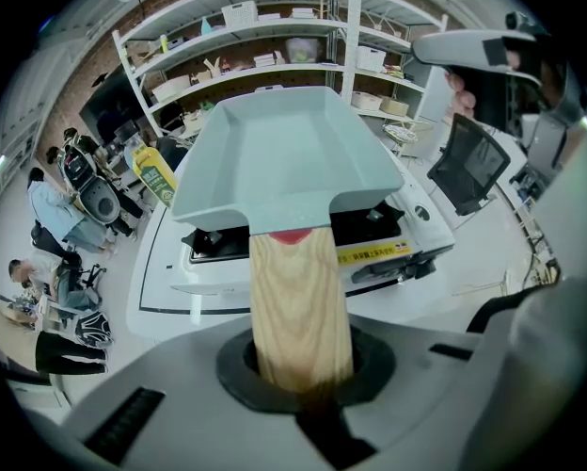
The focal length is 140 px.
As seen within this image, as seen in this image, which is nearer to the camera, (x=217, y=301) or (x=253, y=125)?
(x=253, y=125)

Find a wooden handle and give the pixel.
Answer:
(296, 299)

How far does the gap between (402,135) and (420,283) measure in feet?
5.971

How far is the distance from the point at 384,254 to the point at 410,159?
8.590ft

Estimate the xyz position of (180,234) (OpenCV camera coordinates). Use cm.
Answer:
(-22.7, -0.3, 24.2)

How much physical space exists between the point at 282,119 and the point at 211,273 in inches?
7.25

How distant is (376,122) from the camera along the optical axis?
1477 mm

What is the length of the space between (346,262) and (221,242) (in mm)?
116

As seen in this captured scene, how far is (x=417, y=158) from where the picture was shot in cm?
169.3

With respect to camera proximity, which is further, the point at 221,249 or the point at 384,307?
the point at 384,307

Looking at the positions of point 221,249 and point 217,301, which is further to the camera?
point 217,301

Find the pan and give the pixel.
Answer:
(285, 147)

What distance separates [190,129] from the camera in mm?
1047

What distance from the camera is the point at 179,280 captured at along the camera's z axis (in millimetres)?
116

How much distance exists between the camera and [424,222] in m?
0.128

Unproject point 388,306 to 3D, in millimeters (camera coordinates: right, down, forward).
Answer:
(134, 101, 167)

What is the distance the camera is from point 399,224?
129 millimetres

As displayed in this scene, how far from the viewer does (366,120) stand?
4.862 ft

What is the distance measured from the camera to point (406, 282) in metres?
0.176
